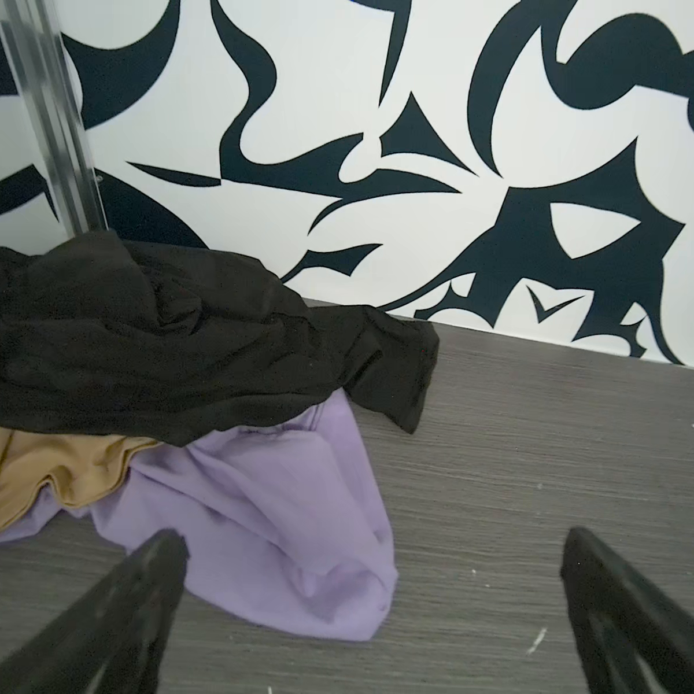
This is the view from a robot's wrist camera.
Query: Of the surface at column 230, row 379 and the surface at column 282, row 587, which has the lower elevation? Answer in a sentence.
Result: Of the surface at column 230, row 379 and the surface at column 282, row 587, the surface at column 282, row 587 is lower.
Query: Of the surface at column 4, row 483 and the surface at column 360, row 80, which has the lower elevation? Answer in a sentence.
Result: The one that's lower is the surface at column 4, row 483.
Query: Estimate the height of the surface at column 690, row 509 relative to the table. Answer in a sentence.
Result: The surface at column 690, row 509 is 0.0 centimeters above the table.
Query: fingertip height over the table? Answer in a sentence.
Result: The tool tip's height over the table is 21.3 centimeters.
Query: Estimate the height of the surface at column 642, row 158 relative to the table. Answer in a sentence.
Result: Measured up from the table, the surface at column 642, row 158 is at 22.9 centimeters.
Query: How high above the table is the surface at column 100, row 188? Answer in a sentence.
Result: Measured up from the table, the surface at column 100, row 188 is at 8.2 centimeters.
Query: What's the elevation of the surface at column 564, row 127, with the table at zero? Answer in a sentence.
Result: The surface at column 564, row 127 is 23.9 centimeters above the table.
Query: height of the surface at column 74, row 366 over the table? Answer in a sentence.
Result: Measured up from the table, the surface at column 74, row 366 is at 7.6 centimeters.
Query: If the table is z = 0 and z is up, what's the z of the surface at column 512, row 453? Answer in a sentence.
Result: The surface at column 512, row 453 is 0.0 centimeters above the table.
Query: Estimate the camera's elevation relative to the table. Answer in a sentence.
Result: The camera is 31.1 centimeters above the table.
